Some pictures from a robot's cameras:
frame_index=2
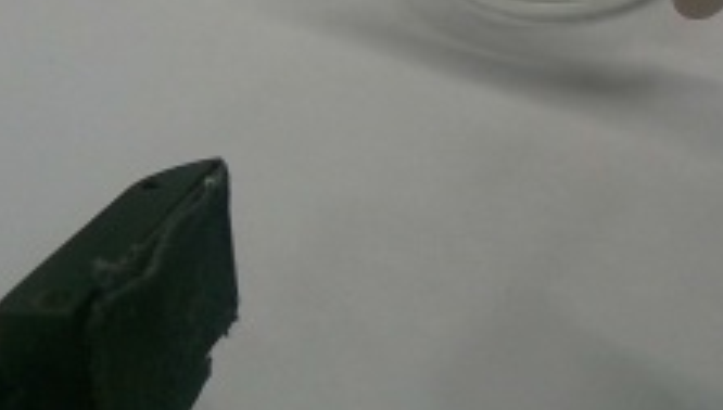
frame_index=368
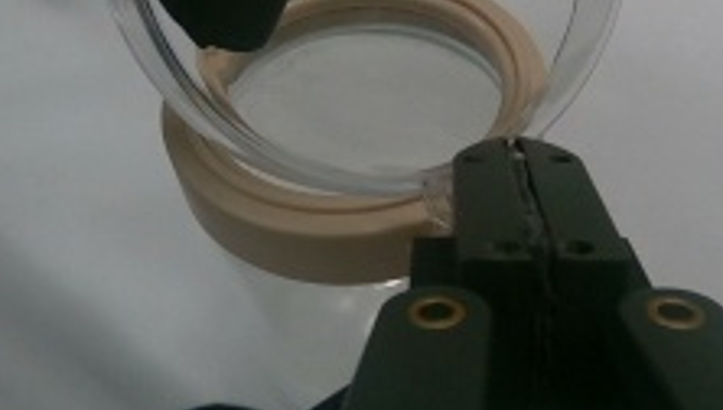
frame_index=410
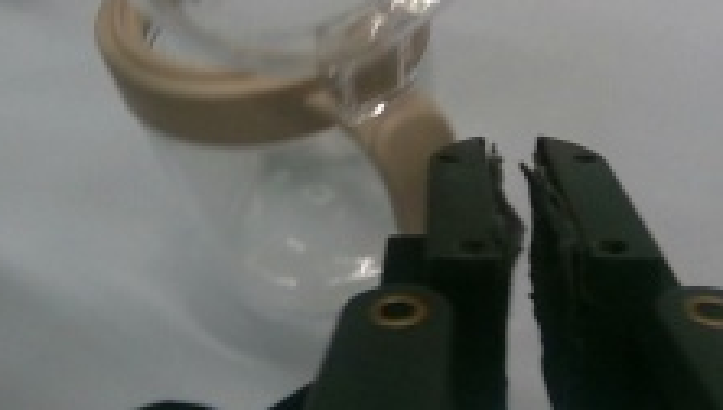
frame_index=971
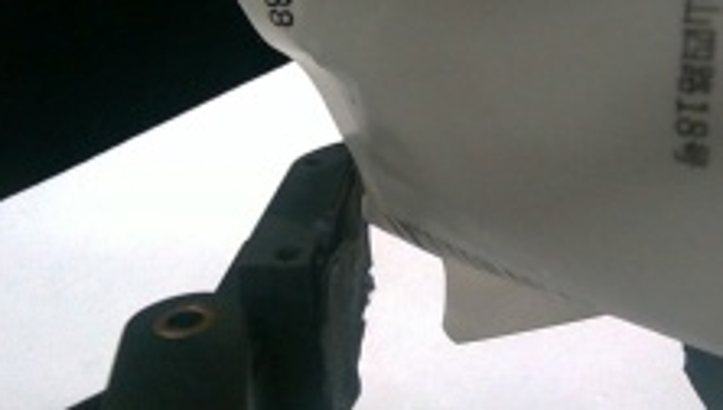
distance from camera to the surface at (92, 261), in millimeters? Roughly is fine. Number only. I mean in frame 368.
244
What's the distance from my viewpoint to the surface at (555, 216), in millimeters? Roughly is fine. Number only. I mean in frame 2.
153
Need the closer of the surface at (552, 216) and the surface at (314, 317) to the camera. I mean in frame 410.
surface at (552, 216)
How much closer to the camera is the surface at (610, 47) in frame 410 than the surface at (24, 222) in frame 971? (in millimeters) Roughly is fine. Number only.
92
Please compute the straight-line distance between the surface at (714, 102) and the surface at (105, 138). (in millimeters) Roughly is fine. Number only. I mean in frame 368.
233
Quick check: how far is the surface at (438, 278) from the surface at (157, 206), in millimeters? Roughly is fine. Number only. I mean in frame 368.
186
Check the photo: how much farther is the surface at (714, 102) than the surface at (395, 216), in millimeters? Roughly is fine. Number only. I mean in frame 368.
136
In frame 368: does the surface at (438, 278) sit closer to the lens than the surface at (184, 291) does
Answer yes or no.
Yes
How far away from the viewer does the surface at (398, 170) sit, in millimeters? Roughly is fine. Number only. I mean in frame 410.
137
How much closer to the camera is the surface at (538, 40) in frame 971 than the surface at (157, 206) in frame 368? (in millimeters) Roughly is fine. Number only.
194
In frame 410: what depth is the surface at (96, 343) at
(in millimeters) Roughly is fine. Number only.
231
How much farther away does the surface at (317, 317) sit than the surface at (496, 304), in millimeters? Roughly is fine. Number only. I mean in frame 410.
143
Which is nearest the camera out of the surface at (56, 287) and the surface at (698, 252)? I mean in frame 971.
surface at (698, 252)
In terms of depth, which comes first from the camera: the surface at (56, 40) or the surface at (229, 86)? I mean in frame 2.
surface at (229, 86)
